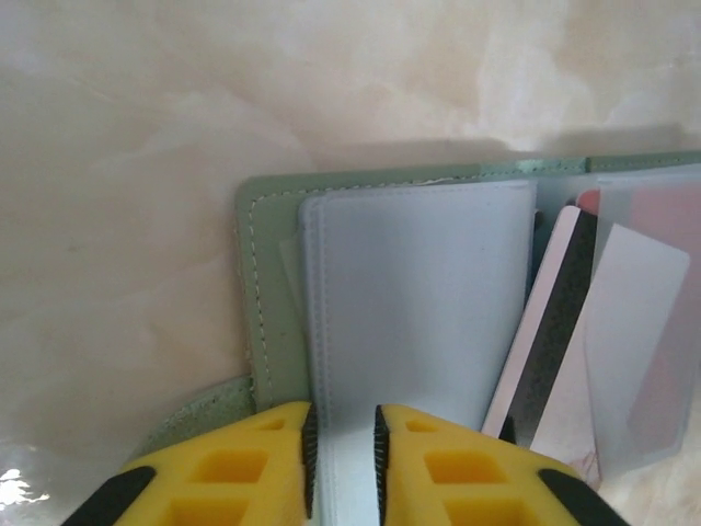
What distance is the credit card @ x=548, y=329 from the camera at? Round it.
11 cm
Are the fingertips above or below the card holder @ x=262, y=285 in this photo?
below
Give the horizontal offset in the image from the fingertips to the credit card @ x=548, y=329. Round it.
right: 5 cm
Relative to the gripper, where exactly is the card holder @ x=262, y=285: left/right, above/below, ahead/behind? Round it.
left: 2 cm, up: 3 cm and forward: 1 cm
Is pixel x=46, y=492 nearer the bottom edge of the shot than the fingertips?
yes
